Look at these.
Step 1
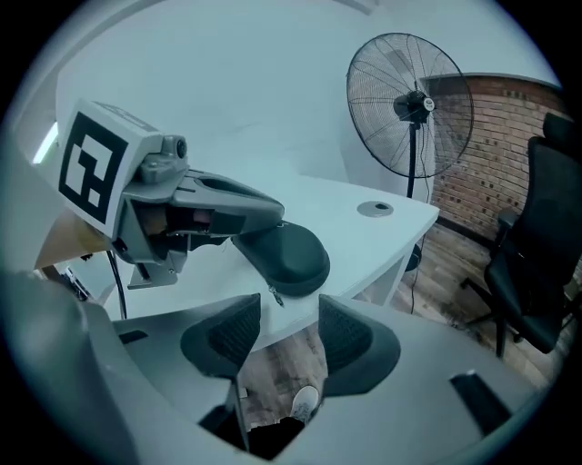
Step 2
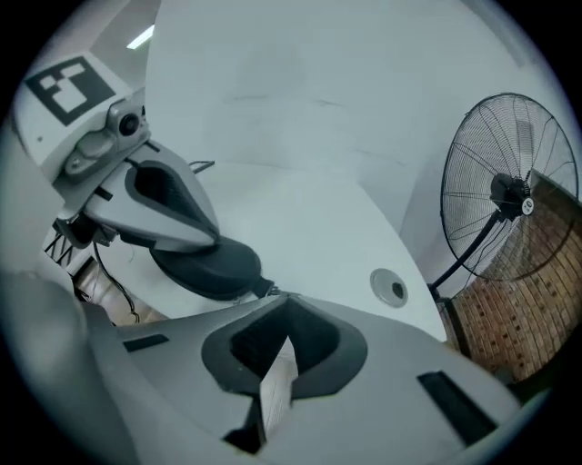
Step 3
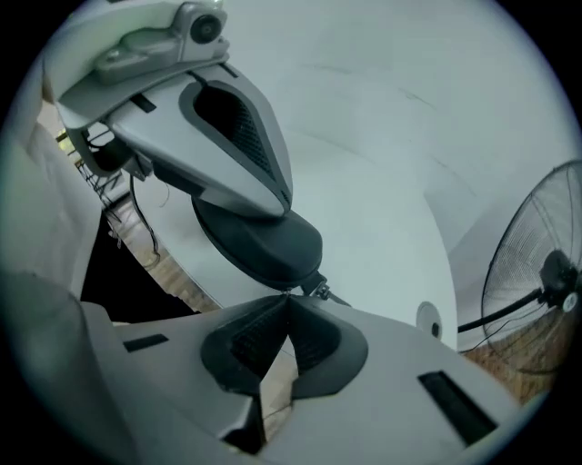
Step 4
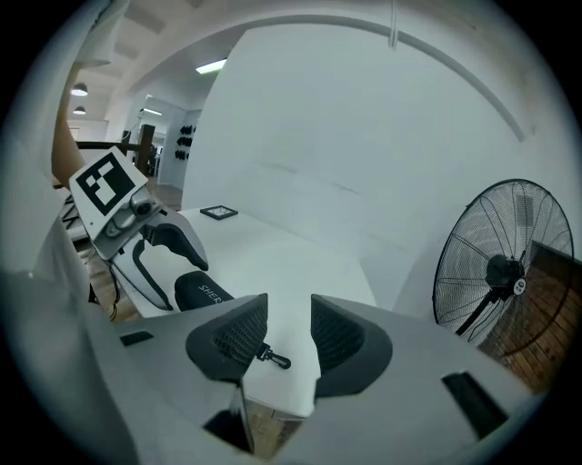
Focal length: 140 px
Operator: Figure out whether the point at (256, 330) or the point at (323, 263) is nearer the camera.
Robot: the point at (256, 330)
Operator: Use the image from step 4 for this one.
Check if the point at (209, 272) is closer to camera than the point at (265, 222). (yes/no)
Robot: yes
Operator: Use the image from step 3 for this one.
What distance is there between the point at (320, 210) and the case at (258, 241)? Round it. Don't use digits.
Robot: fourteen centimetres
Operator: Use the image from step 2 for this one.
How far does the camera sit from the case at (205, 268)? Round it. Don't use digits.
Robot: ten centimetres
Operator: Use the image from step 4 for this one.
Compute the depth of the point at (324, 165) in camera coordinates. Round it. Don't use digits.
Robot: fifty-seven centimetres
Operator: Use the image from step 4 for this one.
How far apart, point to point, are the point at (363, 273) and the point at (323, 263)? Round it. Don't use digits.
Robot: eighteen centimetres
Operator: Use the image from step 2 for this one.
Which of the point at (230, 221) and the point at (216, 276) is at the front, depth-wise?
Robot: the point at (216, 276)
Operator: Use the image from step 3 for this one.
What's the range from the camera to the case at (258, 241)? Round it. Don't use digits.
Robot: ten centimetres
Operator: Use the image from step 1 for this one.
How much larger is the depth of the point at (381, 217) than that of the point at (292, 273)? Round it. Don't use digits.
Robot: ten centimetres
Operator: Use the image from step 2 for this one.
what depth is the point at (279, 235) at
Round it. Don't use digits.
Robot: twenty-four centimetres
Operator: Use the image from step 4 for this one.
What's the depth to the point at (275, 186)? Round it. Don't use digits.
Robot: sixty-four centimetres
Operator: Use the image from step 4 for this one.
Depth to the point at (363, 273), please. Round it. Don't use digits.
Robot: fifty-one centimetres
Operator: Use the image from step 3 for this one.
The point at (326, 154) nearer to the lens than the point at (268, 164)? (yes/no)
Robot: no
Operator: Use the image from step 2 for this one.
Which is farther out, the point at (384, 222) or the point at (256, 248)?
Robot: the point at (384, 222)
